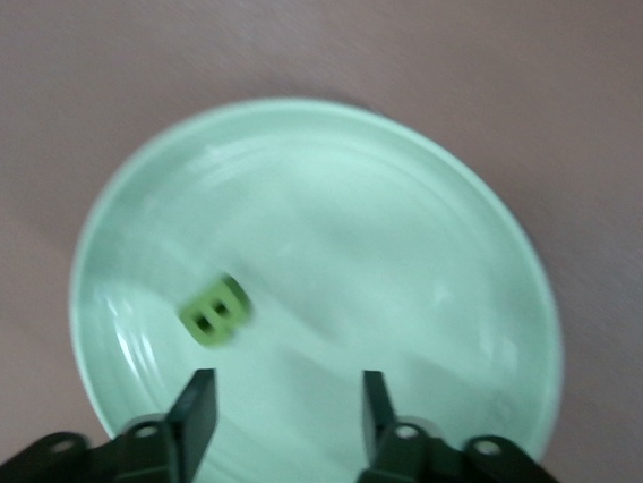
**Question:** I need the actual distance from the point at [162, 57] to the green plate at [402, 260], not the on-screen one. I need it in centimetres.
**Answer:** 13.3 centimetres.

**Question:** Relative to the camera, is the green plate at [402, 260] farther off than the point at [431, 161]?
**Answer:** Yep.

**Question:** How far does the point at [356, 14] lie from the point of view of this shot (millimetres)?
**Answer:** 167 millimetres.

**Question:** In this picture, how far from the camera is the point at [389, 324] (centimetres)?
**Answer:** 18.8 centimetres.

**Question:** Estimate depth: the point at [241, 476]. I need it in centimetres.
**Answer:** 21.3 centimetres.

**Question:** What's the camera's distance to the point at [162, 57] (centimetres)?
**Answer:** 18.5 centimetres.

